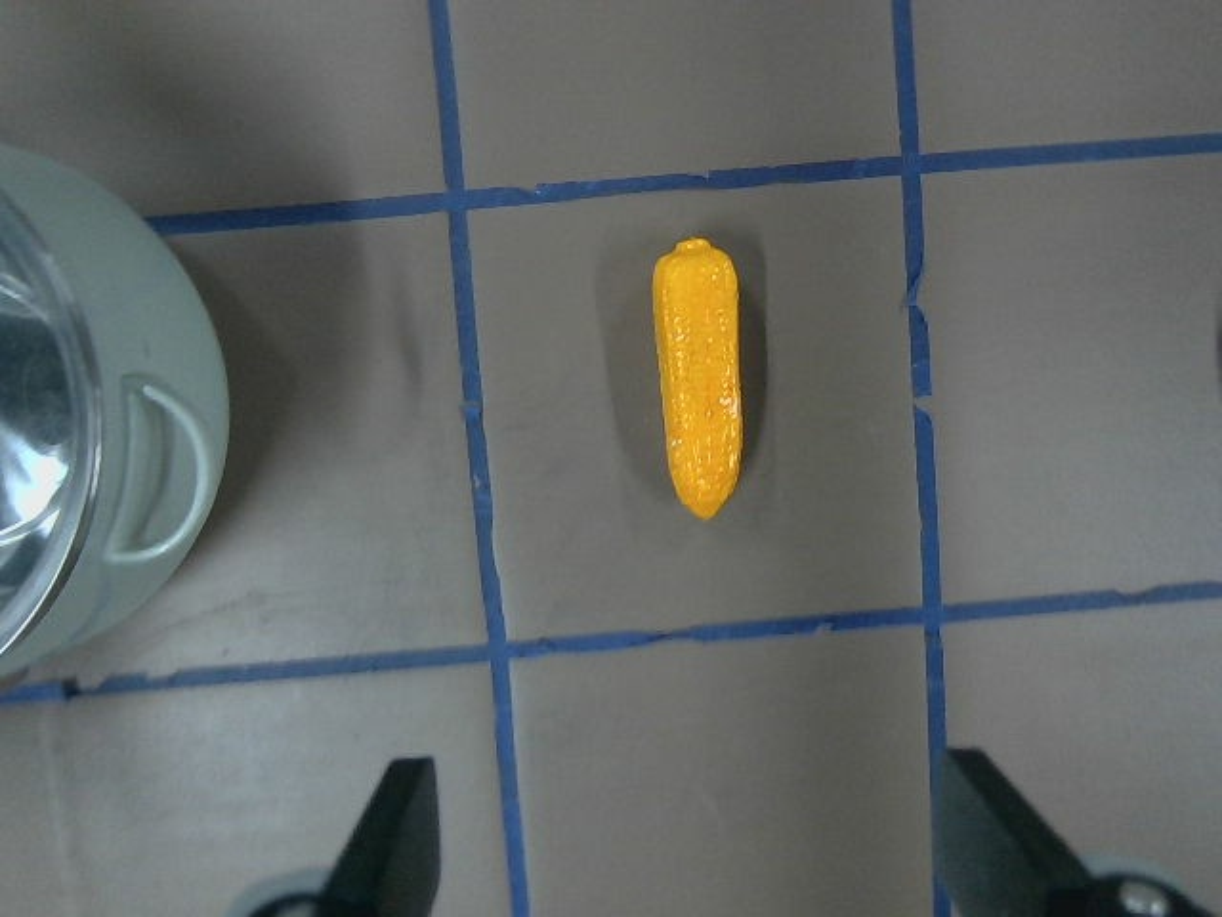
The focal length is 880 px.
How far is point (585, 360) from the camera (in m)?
0.465
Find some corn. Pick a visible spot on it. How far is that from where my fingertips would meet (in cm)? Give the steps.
Where the fingertips would meet: at (682, 784), depth ≈ 16.0 cm
Corn: at (694, 277), depth ≈ 42.6 cm
Forward = object depth - fingertip depth = 42.6 - 16.0 = 26.6 cm
Right of the fingertips ≈ 2.4 cm
Down from the fingertips ≈ -14.4 cm
Total distance = sqrt(forward^2 + right^2 + down^2) = sqrt(26.6^2 + 2.4^2 + (-14.4)^2) = 30.3 cm
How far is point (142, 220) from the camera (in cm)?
45.2
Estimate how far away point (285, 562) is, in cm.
47.2
